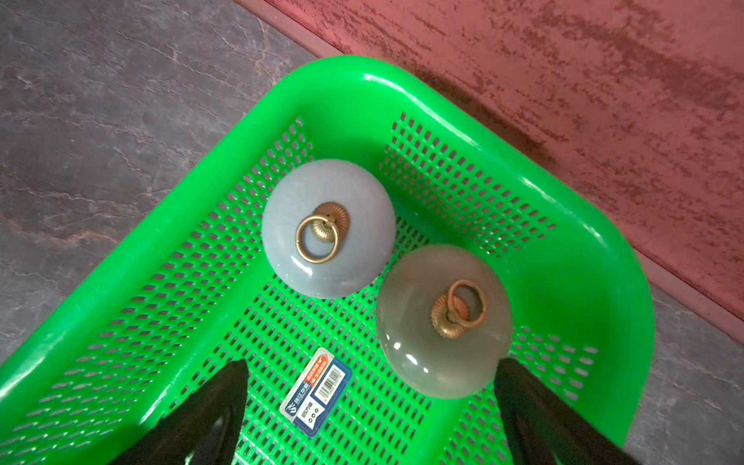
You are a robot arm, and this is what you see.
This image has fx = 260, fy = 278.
How much more must the gripper move forward for its fingers to be level with the sticker at (318, 392)?
(1) 2.8 in (2) 5.3 in (3) 1.5 in
Answer: 1
How much more must the gripper move forward for its fingers to be level with the grey canister at (328, 227)?
(1) 2.6 in (2) 8.4 in (3) 4.7 in (4) 1.4 in
Answer: 1
How much more must the gripper move forward for its fingers to be level with the green canister at (443, 320)?
(1) 3.7 in (2) 1.7 in
Answer: 2
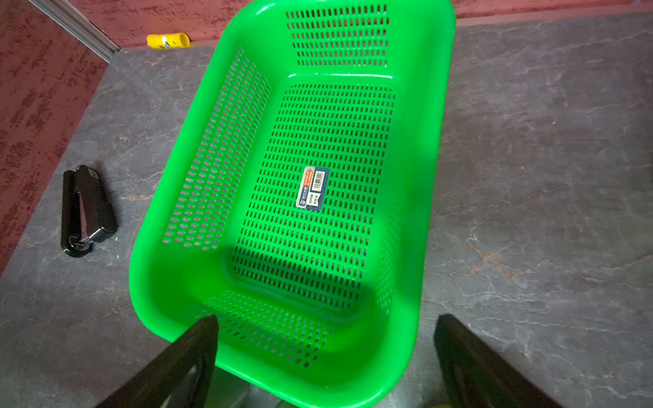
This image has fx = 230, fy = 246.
How much more must the gripper move forward for its fingers to be level with the label sticker at (311, 188)?
(1) 8.5 in (2) 35.9 in (3) 17.4 in (4) 74.0 in
Answer: 1
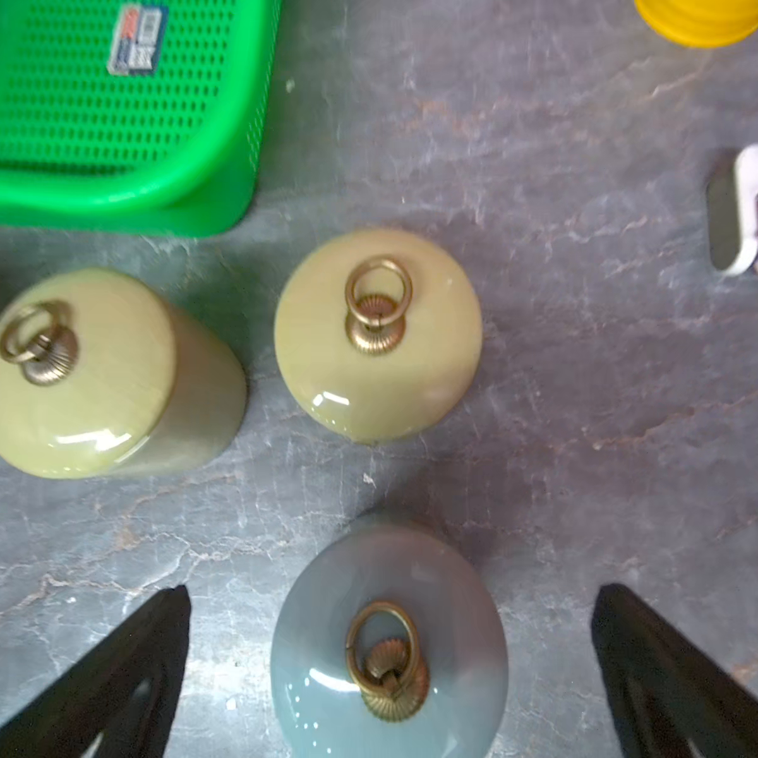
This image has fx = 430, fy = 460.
How much more must the gripper move forward for its fingers to be level with the blue-grey tea canister at (388, 649)?
(1) 1.3 in (2) 0.8 in (3) 2.0 in
Answer: 2
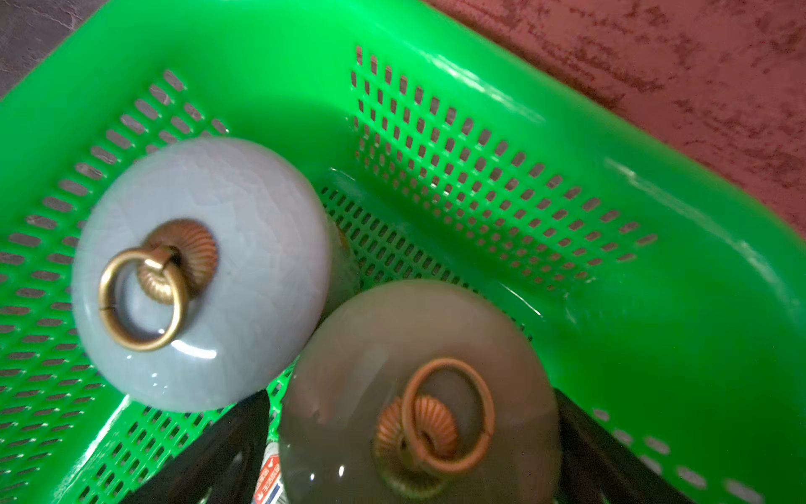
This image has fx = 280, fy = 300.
How much more must the gripper move forward for its fingers to be level with the green basket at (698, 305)?
Answer: 0.6 in
